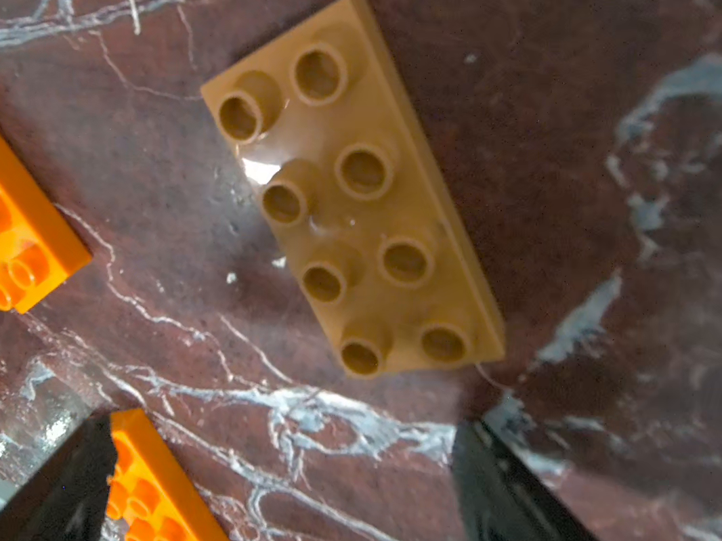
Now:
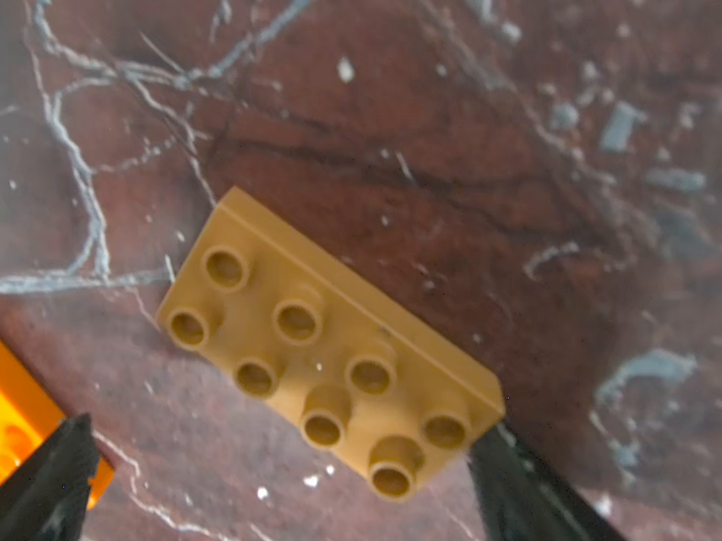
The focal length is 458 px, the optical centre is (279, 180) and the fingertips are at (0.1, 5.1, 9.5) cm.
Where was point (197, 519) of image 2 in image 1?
[170, 310]
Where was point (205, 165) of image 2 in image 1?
out of view
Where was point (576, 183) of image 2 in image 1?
out of view
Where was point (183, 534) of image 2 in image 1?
[158, 327]
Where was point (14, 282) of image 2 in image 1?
out of view
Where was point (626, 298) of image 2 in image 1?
out of view
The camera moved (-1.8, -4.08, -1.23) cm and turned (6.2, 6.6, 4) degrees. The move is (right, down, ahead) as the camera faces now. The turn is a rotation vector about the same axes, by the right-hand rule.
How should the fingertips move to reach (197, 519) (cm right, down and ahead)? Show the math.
Match in image 1: (170, 310)
Lens distortion: small, but non-square pixels can throw off triangulation
Depth by eye ~ 13.0 cm
Right of the camera ~ -2.3 cm
Down from the camera ~ 9.0 cm
Offset = (right, down, depth) - fingertips = (-2.3, 9.0, 13.0) - (0.1, 5.1, 9.5) = (-2.4, 3.9, 3.5) cm
Between the fingers? no
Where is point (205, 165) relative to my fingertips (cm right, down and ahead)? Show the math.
Match in image 1: out of view, so can't triangulate
Depth by eye ~ 9.4 cm
Right of the camera = (x - centre x) * depth / focal length = (205 - 279) * 9.4 / 458 = -1.5 cm
Down from the camera = (y - centre y) * depth / focal length = (165 - 180) * 9.4 / 458 = -0.3 cm
Offset = (right, down, depth) - fingertips = (-1.5, -0.3, 9.4) - (0.1, 5.1, 9.5) = (-1.6, -5.4, -0.1) cm
Between the fingers? no
